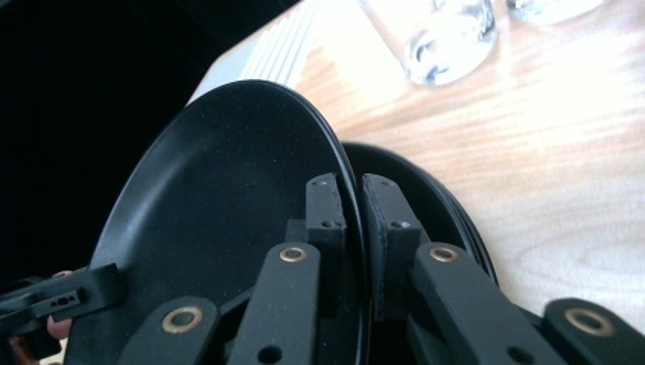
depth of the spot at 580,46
17.2 centimeters

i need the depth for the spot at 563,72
16.9 centimeters

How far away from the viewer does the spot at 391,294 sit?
7.6 centimeters

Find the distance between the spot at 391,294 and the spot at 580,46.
18.2 centimeters

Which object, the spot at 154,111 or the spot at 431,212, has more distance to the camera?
the spot at 154,111

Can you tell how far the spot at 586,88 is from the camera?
15.7 centimeters

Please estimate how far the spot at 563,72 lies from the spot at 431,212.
11.5 centimeters

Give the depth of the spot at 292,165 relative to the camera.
15.5 centimeters

